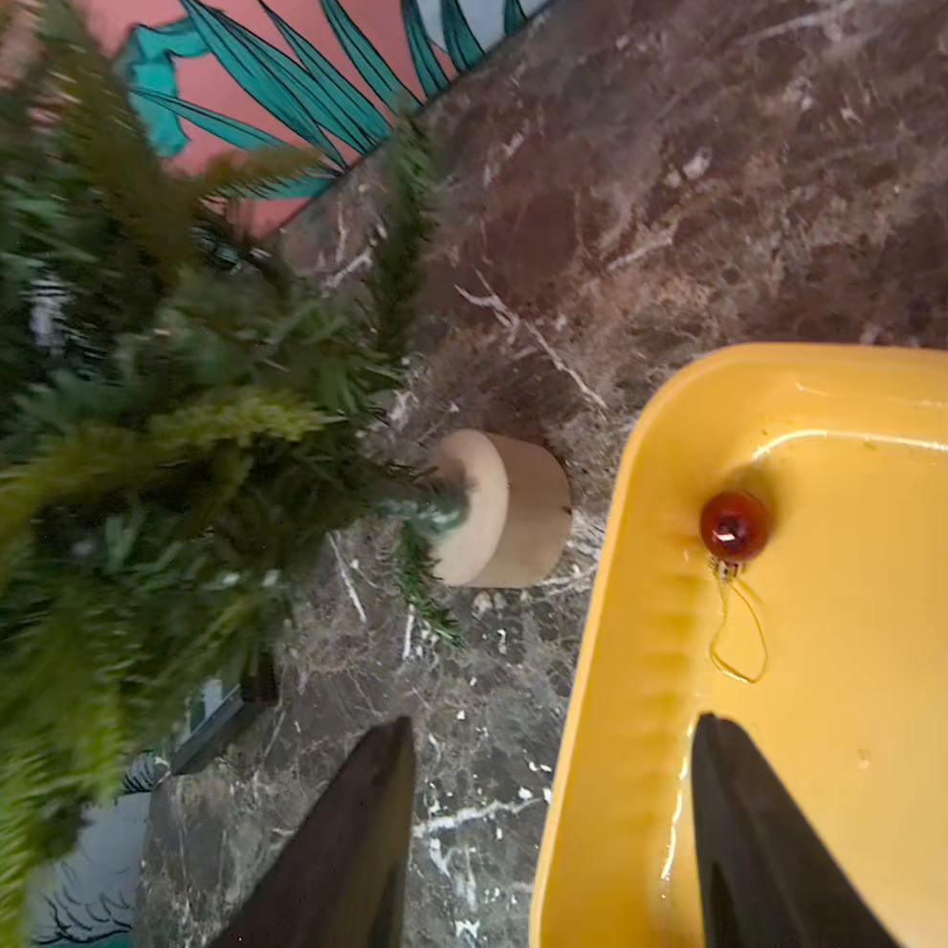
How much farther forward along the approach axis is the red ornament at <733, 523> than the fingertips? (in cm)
14.5 cm
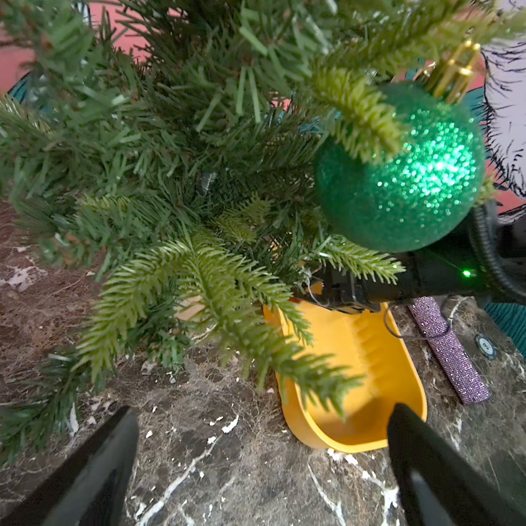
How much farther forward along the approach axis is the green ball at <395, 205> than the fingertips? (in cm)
2.8 cm
